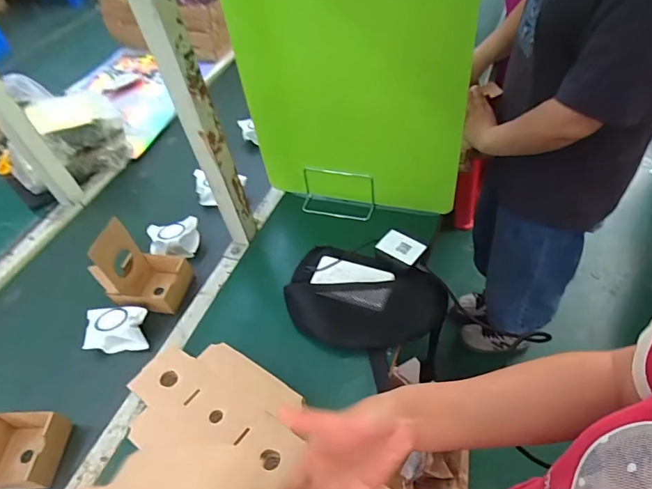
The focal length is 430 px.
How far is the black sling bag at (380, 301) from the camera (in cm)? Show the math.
Edge pixels: (283, 288), (443, 322)
Actual size ~ 28.6 cm
Apparent size = sqrt((443 - 283)**2 + (322 - 288)**2) = 164 px
Depth = focal length * actual size / apparent size = 430 * 28.6 / 164 = 75.0 cm
